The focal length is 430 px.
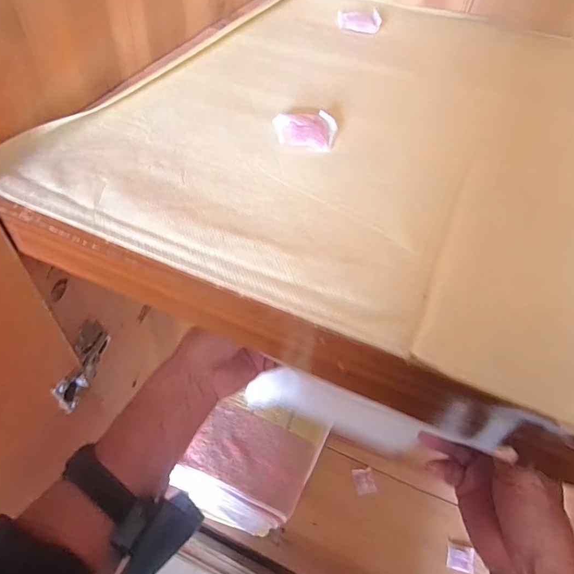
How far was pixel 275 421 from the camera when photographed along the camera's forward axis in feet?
2.472

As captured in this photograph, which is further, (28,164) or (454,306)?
(28,164)

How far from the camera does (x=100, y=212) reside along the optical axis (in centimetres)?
23.3

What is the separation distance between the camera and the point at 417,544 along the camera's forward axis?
778 millimetres

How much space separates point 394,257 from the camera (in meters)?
0.229

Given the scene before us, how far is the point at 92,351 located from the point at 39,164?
0.683 feet

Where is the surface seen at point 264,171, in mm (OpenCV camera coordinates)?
(-14, -73, 268)

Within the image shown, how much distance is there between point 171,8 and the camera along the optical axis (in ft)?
1.141

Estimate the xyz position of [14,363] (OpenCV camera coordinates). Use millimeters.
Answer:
(-194, 54, 302)

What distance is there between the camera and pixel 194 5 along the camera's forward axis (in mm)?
373

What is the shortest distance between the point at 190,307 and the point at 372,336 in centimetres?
10.0

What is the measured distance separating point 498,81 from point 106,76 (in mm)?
325

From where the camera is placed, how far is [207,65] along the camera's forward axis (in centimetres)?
35.4

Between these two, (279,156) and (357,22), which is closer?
(279,156)

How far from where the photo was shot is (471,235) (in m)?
0.239

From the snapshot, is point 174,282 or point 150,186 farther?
point 150,186

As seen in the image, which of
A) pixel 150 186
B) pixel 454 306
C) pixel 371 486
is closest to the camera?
pixel 454 306

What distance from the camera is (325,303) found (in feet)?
0.677

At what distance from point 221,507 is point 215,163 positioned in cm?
61.3

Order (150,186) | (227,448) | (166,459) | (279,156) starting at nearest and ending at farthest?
(150,186) → (279,156) → (166,459) → (227,448)

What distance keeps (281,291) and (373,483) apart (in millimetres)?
737

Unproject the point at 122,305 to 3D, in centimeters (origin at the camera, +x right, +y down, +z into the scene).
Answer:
(-17.7, 1.9, 45.6)

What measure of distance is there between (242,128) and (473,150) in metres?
0.160
